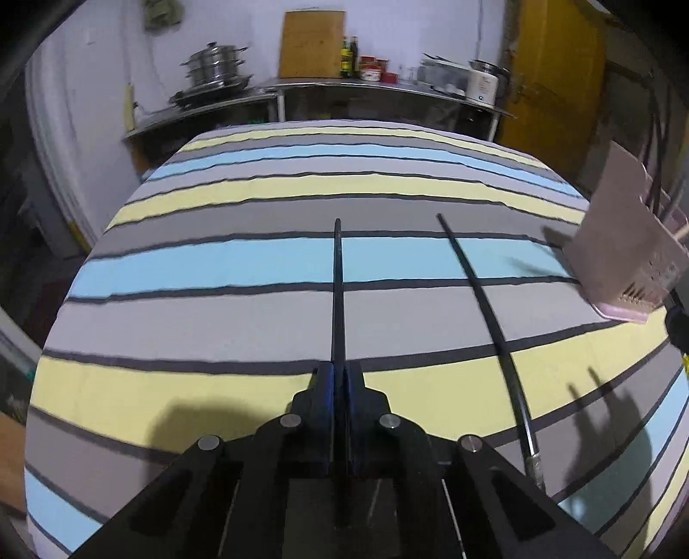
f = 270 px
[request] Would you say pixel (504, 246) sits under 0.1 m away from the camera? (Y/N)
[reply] N.
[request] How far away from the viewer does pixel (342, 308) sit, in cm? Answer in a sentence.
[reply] The estimated depth of pixel (342, 308) from the camera is 14.9 cm.
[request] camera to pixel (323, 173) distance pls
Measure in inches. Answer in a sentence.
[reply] Pixel (323, 173) lies at roughly 9.9 in from the camera.
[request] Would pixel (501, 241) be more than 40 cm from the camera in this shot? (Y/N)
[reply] N.
